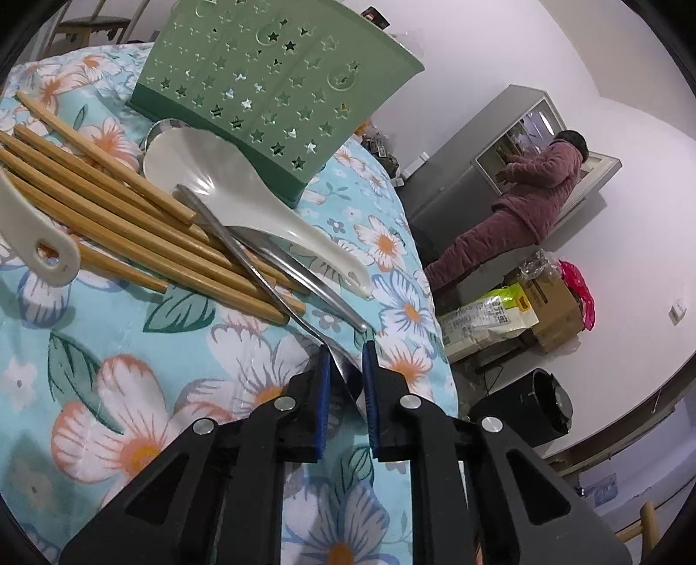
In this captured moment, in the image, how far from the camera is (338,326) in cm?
14.6

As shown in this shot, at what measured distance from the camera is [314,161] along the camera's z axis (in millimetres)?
173

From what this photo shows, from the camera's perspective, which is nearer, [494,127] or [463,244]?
[463,244]

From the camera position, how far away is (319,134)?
0.159 m

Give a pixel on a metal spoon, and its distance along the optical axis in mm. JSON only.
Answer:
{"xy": [244, 257], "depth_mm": 124}

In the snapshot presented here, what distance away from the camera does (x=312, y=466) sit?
0.087 metres

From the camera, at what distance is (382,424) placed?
0.073 metres

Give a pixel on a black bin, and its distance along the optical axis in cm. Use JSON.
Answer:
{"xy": [540, 409], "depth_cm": 78.6}

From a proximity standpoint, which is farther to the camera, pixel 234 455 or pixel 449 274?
pixel 449 274

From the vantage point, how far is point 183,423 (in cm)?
6.8

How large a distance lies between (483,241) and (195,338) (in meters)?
1.351

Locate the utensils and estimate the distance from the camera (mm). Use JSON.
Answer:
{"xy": [351, 272], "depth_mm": 179}

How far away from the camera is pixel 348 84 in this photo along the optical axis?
133 millimetres

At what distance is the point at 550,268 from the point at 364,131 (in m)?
1.559

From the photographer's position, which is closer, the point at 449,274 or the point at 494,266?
the point at 449,274

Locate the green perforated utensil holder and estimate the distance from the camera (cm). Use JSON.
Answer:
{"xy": [270, 78], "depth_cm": 12.9}

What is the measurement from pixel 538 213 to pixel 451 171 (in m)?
0.832

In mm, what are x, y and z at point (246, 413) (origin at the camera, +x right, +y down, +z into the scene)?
(-36, 46, 85)

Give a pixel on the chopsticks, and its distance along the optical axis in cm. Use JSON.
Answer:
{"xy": [131, 213], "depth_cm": 9.0}

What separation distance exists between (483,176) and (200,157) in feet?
6.213

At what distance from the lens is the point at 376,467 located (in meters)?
0.104

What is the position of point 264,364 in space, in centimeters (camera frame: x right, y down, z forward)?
(-3.3, 3.2, 10.3)
